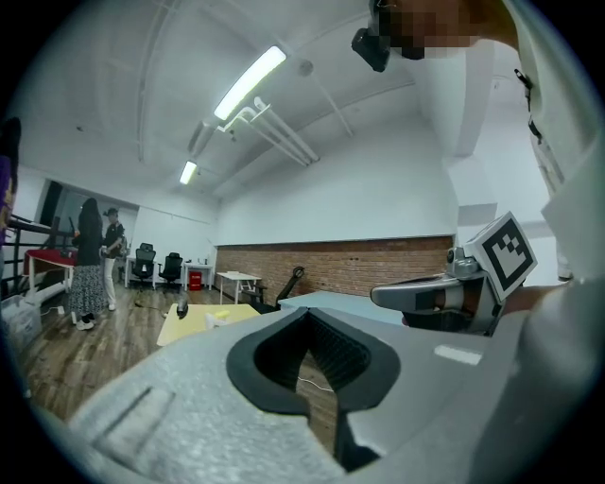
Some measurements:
(1) What's the distance from my viewpoint to point (x=215, y=251) in feet?
Solution: 14 feet
(2) Can you tell how far point (x=302, y=111) is from the camera in feet?
Solution: 6 feet
(3) So which is further, point (x=233, y=157) or point (x=204, y=125)?
Solution: point (x=233, y=157)
(4) How far is point (x=210, y=211) from where the picture was taken in feet?
Solution: 14 feet
(5) How far is point (x=329, y=269) from where the picture was taken in feet?
Solution: 6 feet
(6) What distance is point (x=371, y=216) from the camera at in feet?
Solution: 5 feet
(7) How much is the distance from point (x=204, y=125) to point (x=302, y=111) in feet?
Solution: 5 feet
(8) How far is point (x=371, y=216) located from point (x=329, y=269) in feet?
Solution: 3 feet
